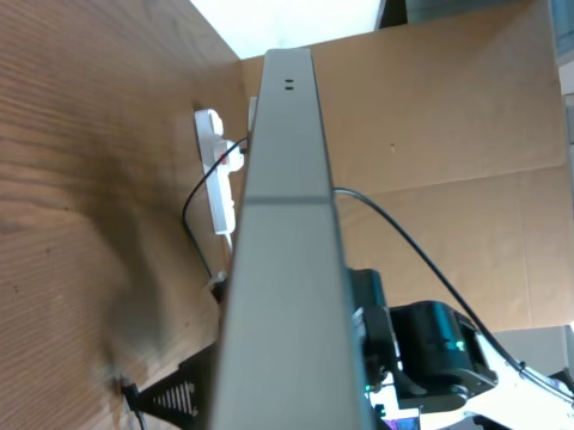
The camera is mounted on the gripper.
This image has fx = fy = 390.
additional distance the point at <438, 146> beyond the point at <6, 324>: 746mm
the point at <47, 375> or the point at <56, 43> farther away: the point at <56, 43>
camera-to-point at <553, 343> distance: 3320mm
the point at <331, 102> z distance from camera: 1034mm
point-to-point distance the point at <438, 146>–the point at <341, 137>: 251mm
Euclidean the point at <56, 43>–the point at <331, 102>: 782mm
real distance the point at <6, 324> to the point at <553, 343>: 4111mm
